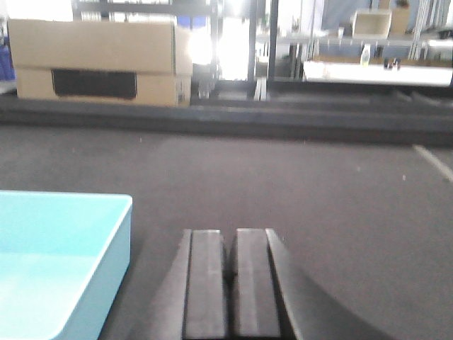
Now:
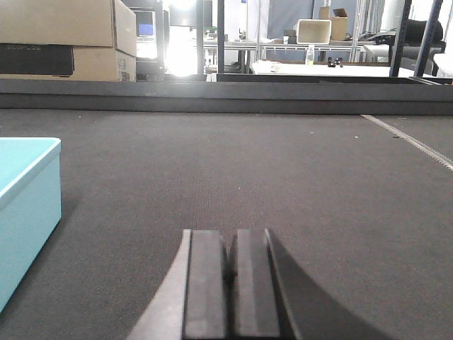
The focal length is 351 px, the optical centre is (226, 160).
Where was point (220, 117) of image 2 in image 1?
[268, 145]
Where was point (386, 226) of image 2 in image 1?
[421, 297]
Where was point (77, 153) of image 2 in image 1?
[140, 185]
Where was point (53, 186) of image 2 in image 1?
[125, 241]
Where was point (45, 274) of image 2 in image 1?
[119, 323]
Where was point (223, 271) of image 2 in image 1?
on the gripper
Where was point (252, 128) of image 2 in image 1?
[299, 160]
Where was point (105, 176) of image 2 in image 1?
[164, 214]
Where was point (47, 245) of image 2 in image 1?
[119, 291]
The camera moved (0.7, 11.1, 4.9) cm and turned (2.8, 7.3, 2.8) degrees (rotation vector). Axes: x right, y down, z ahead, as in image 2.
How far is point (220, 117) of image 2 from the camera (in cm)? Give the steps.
Same point in image 1: (268, 145)
Lens distortion: small
Corrected for the turn = (268, 145) rotated by (-2.8, -7.3, -2.8) degrees = (223, 161)
Parallax in y = 161 - 117 = 44 px
Pixels from centre = 161 - 160 = 1 px
Depth = (focal length × move down - pixels from centre × move ahead) / parallax = (351 × 11.1 - 1 × 4.9) / 44 = (3896.1 - 4.9) / 44 = 3891.2 / 44 = 88.4 cm
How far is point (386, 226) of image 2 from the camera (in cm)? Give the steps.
Same point in image 1: (421, 297)
Lens distortion: small
Corrected for the turn = (421, 297) rotated by (-2.8, -7.3, -2.8) degrees = (376, 300)
Parallax in y = 300 - 226 = 74 px
Pixels from centre = 300 - 160 = 140 px
Depth = (focal length × move down - pixels from centre × move ahead) / parallax = (351 × 11.1 - 140 × 4.9) / 74 = (3896.1 - 686) / 74 = 3210.1 / 74 = 43.4 cm
